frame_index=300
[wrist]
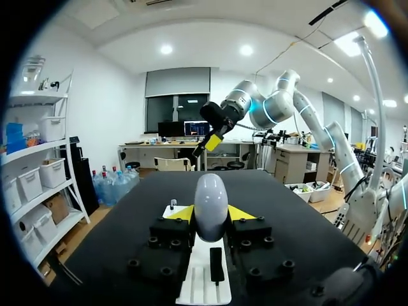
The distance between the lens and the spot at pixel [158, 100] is 10 feet.
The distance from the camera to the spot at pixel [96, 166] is 5 feet.
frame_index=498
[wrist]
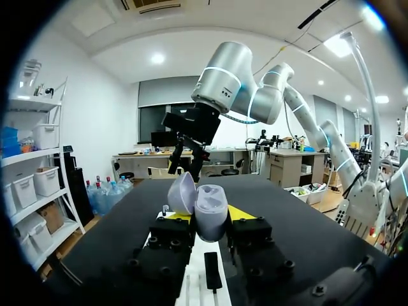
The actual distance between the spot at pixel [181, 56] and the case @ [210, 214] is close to 9 feet.
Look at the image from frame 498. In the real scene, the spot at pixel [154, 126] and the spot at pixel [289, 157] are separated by 9 feet, point to point.
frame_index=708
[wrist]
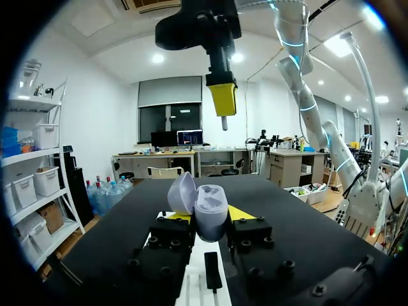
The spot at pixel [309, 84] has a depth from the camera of 8 feet.
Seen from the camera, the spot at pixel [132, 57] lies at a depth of 5 feet.
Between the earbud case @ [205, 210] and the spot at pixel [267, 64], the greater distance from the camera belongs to the spot at pixel [267, 64].
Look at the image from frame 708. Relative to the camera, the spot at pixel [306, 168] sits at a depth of 6 feet.
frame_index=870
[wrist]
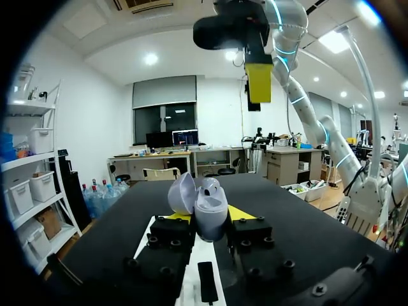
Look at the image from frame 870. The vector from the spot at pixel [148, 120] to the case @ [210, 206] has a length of 11 feet.
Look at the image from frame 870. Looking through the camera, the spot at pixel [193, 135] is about 9 feet away.
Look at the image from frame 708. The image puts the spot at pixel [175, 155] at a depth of 7 feet.
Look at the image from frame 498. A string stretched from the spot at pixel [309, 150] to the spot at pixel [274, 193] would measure 7 feet.
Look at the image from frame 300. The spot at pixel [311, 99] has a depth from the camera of 9 feet.
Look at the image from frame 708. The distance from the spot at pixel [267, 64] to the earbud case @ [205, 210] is 10 feet.
